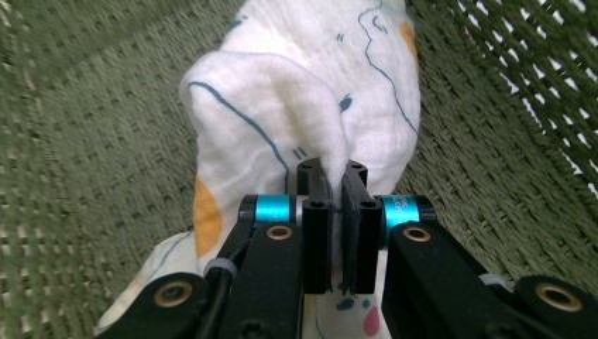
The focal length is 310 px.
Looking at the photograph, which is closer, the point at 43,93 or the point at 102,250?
the point at 102,250

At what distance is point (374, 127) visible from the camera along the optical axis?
0.131 meters

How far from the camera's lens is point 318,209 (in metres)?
0.080

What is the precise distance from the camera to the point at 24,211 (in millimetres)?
148

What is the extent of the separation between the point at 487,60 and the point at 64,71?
25.4 centimetres

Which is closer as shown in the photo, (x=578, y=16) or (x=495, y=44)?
(x=578, y=16)

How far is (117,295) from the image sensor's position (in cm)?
16.8

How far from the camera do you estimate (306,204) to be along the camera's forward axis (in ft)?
0.267

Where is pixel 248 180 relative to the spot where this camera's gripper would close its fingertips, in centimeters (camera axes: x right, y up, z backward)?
(-2.9, 0.3, -0.3)

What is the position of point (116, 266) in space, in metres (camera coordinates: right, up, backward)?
(-0.102, -0.054, -0.169)

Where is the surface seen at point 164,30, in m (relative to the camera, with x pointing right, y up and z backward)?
(-0.085, 0.088, -0.192)

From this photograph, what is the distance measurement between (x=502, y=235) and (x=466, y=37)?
4.28 inches

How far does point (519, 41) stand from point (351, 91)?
85mm

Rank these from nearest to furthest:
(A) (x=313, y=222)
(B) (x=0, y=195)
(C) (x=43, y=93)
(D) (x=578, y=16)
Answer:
(A) (x=313, y=222)
(D) (x=578, y=16)
(B) (x=0, y=195)
(C) (x=43, y=93)

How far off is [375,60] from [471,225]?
0.096m

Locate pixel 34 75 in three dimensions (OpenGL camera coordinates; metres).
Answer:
(-0.171, 0.060, -0.196)

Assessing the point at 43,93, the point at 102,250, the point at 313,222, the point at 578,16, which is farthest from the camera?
the point at 43,93

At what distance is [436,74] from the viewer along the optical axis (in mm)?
170

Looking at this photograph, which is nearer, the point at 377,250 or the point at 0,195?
the point at 377,250

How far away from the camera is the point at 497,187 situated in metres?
0.157

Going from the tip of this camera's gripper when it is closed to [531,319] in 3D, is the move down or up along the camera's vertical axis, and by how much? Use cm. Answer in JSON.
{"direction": "down", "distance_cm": 1.7}

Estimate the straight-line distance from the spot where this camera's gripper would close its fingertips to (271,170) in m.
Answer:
0.022

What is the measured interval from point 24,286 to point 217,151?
10.6cm

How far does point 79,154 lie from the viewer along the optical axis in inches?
7.17

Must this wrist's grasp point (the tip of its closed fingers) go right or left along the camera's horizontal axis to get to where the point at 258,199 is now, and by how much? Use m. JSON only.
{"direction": "left", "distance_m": 0.021}

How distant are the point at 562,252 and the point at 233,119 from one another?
168 mm

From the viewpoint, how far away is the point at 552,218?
152mm
